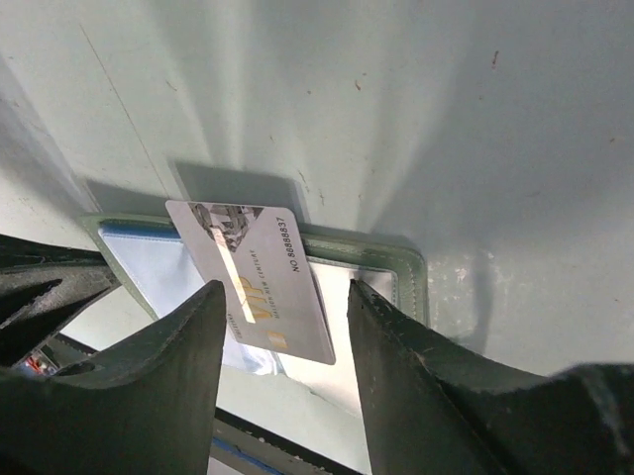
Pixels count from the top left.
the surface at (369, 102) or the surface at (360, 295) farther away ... The surface at (360, 295)
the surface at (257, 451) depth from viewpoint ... 356 millimetres
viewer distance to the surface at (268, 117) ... 123 millimetres
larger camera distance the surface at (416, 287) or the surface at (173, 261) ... The surface at (173, 261)
